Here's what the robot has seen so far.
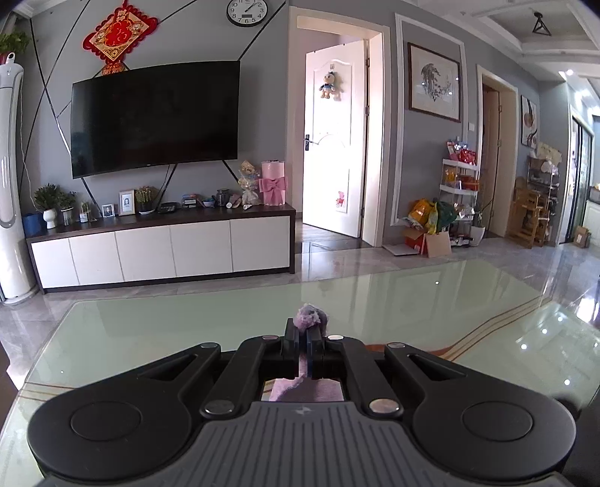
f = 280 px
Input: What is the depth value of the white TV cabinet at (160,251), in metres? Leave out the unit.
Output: 1.63
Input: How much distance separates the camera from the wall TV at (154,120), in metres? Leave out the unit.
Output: 1.51
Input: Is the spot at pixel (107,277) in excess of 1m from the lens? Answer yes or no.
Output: yes
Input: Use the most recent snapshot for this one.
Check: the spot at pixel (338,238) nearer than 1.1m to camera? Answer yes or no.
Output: no
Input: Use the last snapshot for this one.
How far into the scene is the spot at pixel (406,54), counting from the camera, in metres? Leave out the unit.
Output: 1.85
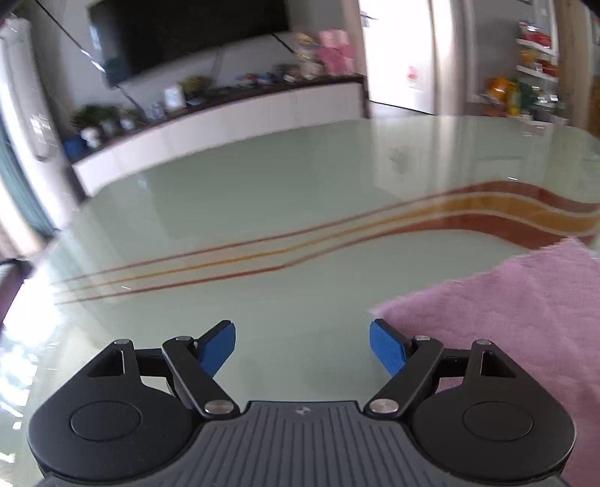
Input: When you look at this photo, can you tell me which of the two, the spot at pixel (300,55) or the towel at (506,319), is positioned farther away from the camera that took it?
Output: spot at pixel (300,55)
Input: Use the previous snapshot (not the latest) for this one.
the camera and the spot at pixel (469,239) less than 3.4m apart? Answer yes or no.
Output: yes
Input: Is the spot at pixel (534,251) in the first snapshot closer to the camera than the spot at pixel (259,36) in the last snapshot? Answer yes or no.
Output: no
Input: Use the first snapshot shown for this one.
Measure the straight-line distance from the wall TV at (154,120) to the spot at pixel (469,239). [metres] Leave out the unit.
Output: 2.95
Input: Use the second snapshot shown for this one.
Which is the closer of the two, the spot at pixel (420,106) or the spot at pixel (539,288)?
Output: spot at pixel (539,288)
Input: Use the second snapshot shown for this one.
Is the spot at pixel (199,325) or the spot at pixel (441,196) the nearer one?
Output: spot at pixel (199,325)
